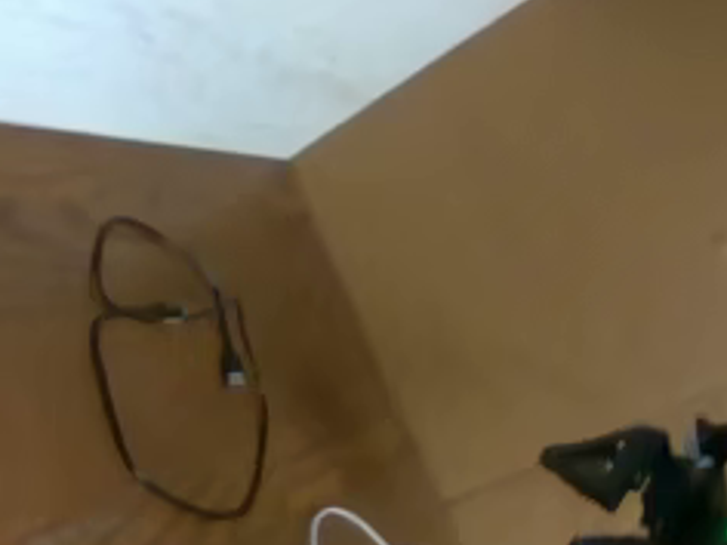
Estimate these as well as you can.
point [380, 137] camera depth (cm): 107.5
3D distance between point [383, 321] and point [429, 454] (cm): 14.8
larger camera distance point [260, 81] or point [429, 454]: point [429, 454]
